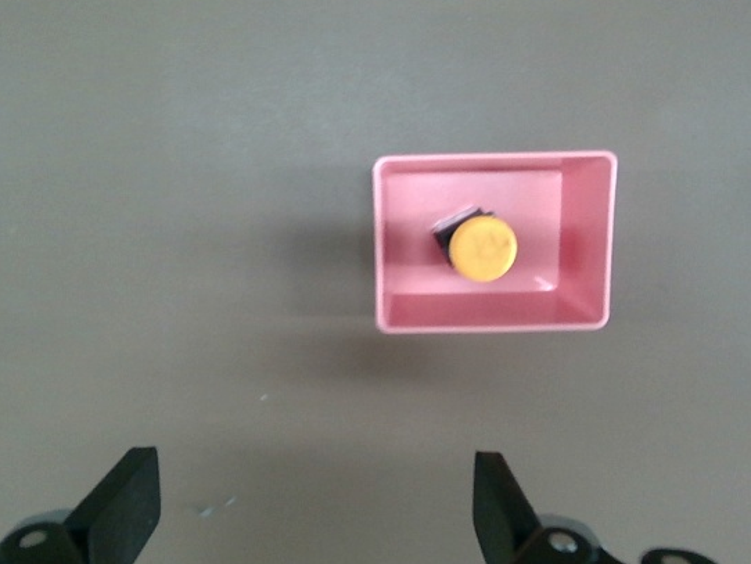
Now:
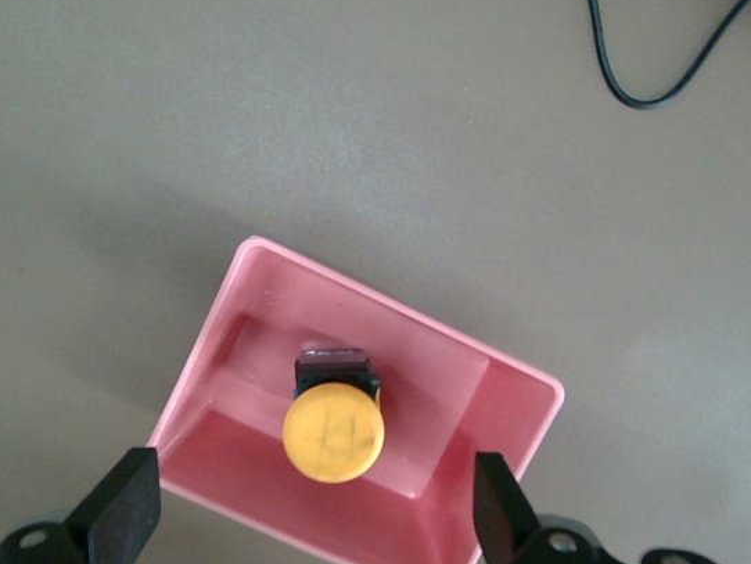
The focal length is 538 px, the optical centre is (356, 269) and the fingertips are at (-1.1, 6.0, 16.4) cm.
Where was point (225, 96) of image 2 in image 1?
[302, 90]
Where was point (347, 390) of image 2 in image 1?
[478, 219]
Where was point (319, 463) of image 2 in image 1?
[483, 269]
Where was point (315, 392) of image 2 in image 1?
[459, 231]
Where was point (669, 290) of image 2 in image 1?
[668, 58]
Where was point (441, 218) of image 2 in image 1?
[481, 94]
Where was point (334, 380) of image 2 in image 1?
[466, 219]
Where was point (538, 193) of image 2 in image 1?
[540, 41]
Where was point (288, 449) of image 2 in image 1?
[462, 270]
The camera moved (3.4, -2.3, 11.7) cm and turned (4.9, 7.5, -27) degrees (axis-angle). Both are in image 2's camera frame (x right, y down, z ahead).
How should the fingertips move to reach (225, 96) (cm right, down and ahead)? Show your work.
In image 1: (302, 90)
Lens distortion: small
Without the rotation = (302, 90) rotated by (-4.9, -7.5, 27) degrees = (311, 116)
Shift in x = 311 − 225 = 86 px
Pixels from centre = 311 − 356 = -45 px
Depth = (focal length × move right − pixels from centre × move ahead) / shift = (538 × 3.4 − (-45) × 11.7) / 86 = (1829.2 − (-526.5)) / 86 = 2355.7 / 86 = 27.4 cm
Right of the camera = (x − centre x) × depth / focal length = (225 − 356) × 27.4 / 538 = -6.7 cm
Down from the camera = (y − centre y) × depth / focal length = (96 − 269) × 27.4 / 538 = -8.8 cm
From the fingertips = (right, down, depth) − fingertips = (-6.7, -8.8, 27.4) − (-1.1, 6.0, 16.4) = (-5.6, -14.8, 11.0) cm
Would the fingertips close on that exact spot? no
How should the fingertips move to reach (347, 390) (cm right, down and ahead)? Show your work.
In image 1: (478, 219)
Lens distortion: small
Without the rotation = (478, 219) rotated by (-4.9, -7.5, 27) degrees = (407, 307)
Shift in y = 307 − 390 = -83 px
Pixels from centre = 307 − 269 = 38 px
Depth = (focal length × move down − pixels from centre × move ahead) / shift = (538 × (-2.3) − 38 × 11.7) / (-83) = (-1237.4 − 444.6) / (-83) = -1682 / (-83) = 20.3 cm
Right of the camera = (x − centre x) × depth / focal length = (347 − 356) × 20.3 / 538 = -0.3 cm
Down from the camera = (y − centre y) × depth / focal length = (390 − 269) × 20.3 / 538 = 4.6 cm
From the fingertips = (right, down, depth) − fingertips = (-0.3, 4.6, 20.3) − (-1.1, 6.0, 16.4) = (0.8, -1.4, 3.9) cm
Would the fingertips close on that exact spot? no
